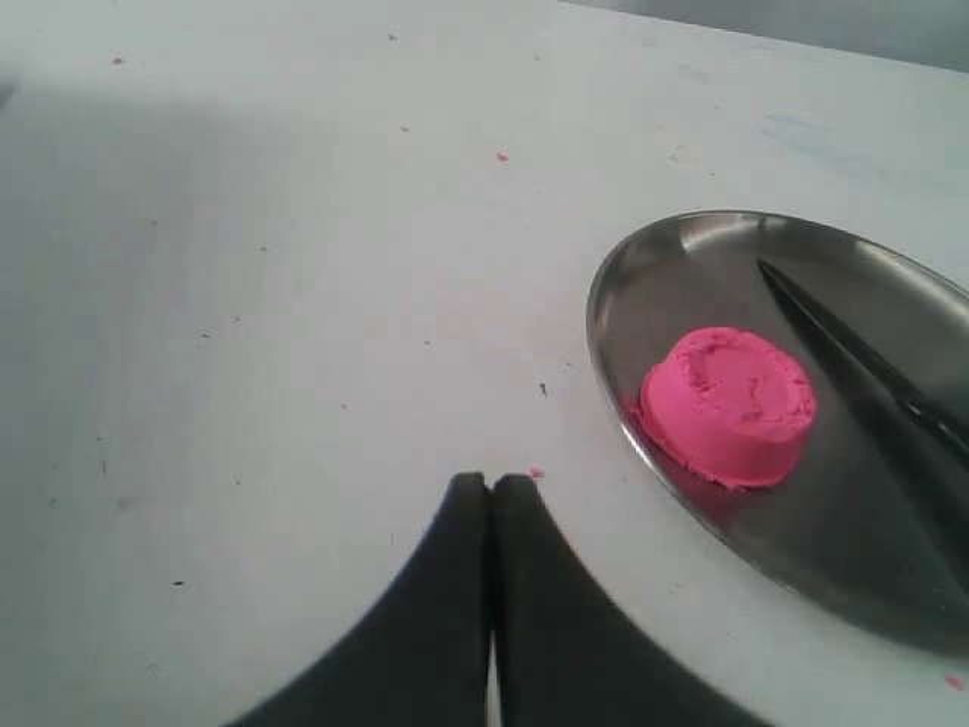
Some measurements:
**From the jaws, how far left or right is the dough? Give it in centimeters. Format: JSON Count right as positive.**
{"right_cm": 9.8}

**how much left or right till im lined up with the knife
Give it in centimeters. Format: JSON Positive means right.**
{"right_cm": 19.3}

**Under 20 centimeters from my fingertips to the plate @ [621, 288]? Format: JSON**
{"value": false}

**Robot self-check: advance 8.2 centimeters in gripper direction; still short of the dough? Format: JSON**
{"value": true}

